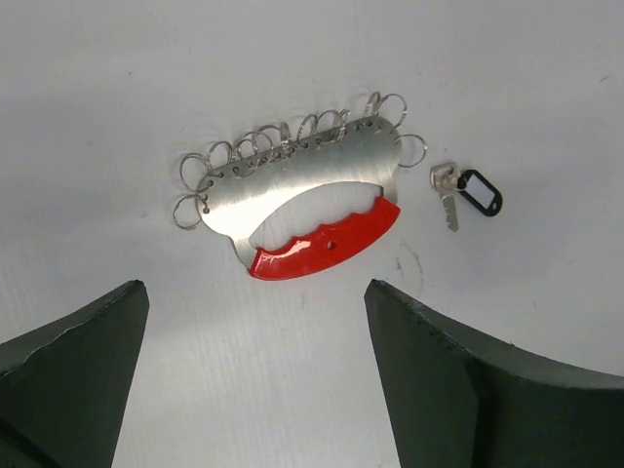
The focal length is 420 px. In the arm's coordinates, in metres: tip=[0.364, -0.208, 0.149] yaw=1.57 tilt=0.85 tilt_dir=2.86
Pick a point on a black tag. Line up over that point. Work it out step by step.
Black tag: at (480, 192)
Going straight down, the gripper lands at: (199, 253)
Error right in the picture ≈ 0.215 m
Error up in the picture ≈ 0.042 m
Picture right, in the arm's axes = (cos(yaw), sin(yaw)) = (cos(1.57), sin(1.57)) = (0.001, 1.000)
Picture up, in the arm's axes = (-sin(yaw), cos(yaw)) = (-1.000, 0.001)
Move = error right * picture right + error up * picture up = 0.215 * (0.001, 1.000) + 0.042 * (-1.000, 0.001) = (-0.042, 0.215) m
Goal = tip + move = (0.364, -0.208) + (-0.042, 0.215) = (0.322, 0.007) m
Length of the move = sqrt((-0.042)^2 + 0.215^2) = 0.219 m
Already lined up (within 0.02 m)? 0.219 >= 0.02, so no
